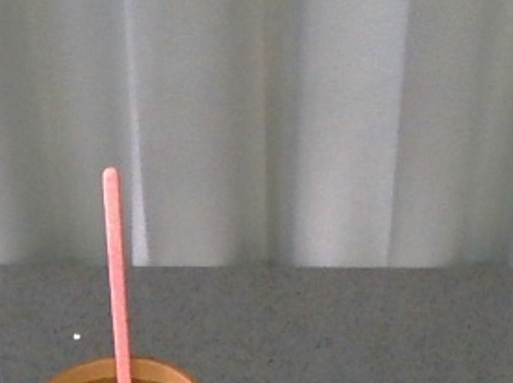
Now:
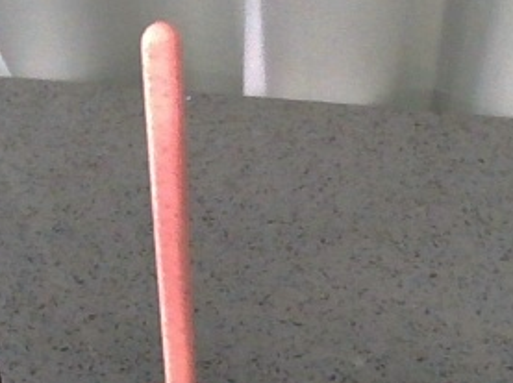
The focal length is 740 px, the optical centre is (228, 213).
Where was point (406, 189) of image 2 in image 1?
[250, 313]
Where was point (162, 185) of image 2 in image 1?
[112, 242]
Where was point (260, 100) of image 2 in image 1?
[145, 268]
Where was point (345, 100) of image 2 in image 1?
[205, 264]
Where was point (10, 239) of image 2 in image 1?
out of view
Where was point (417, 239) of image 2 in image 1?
[259, 341]
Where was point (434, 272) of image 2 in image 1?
[271, 359]
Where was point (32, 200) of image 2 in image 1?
out of view
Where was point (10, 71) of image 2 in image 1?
out of view
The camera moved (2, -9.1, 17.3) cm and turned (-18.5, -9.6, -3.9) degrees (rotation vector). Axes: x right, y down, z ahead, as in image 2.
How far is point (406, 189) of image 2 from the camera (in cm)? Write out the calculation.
Same point in image 1: (250, 313)
Lens distortion: small
Without the rotation = (250, 313) rotated by (18.5, 9.6, 3.9) degrees = (379, 77)
Disparity in y = 77 - 189 = -112 px
Pixels from centre = 77 - 213 = -136 px
Depth = (focal length · move down - pixels from centre · move ahead) / disparity = (740 · (-9.1) - (-136) · 17.3) / (-112) = (-6734 - (-2352.8)) / (-112) = -4381.2 / (-112) = 39.1 cm
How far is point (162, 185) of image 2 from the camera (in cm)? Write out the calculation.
Same point in image 1: (112, 242)
Lens distortion: small
Without the rotation = (112, 242) rotated by (18.5, 9.6, 3.9) degrees = (242, -6)
Disparity in y = -6 - 185 = -191 px
Pixels from centre = -6 - 213 = -219 px
Depth = (focal length · move down - pixels from centre · move ahead) / disparity = (740 · (-9.1) - (-219) · 17.3) / (-191) = (-6734 - (-3788.7)) / (-191) = -2945.3 / (-191) = 15.4 cm
